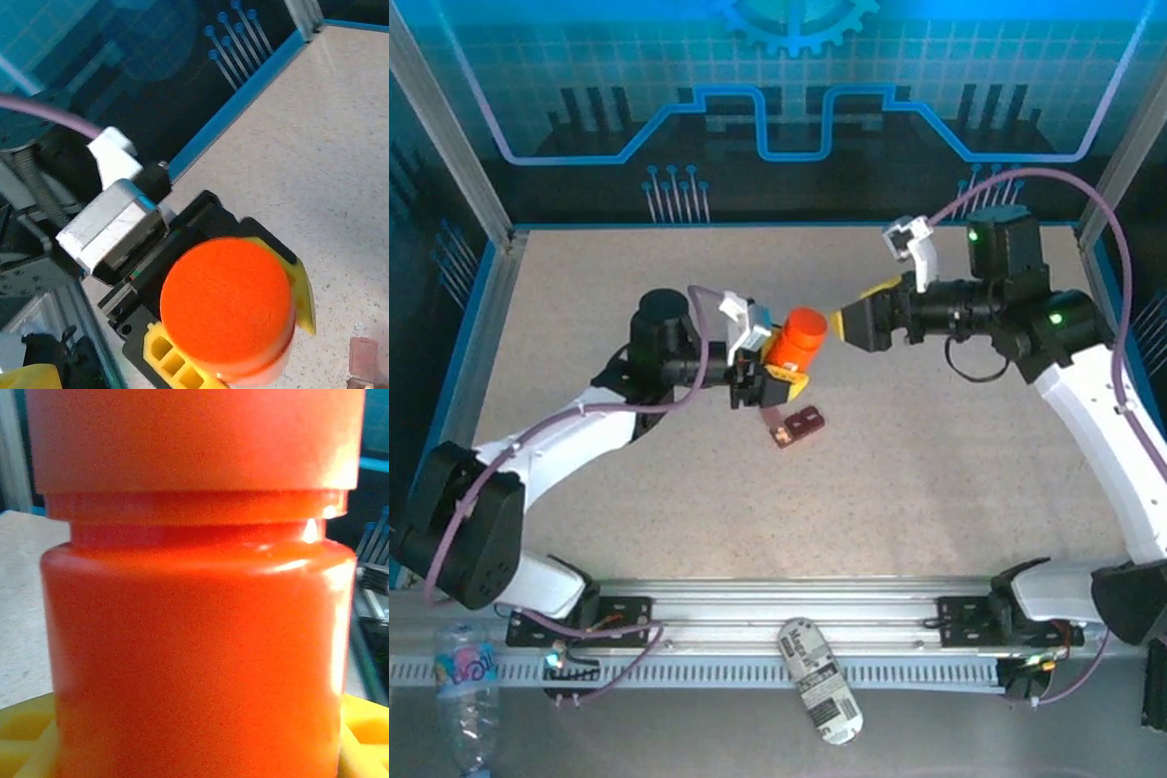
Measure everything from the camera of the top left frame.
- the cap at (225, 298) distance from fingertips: 2 in.
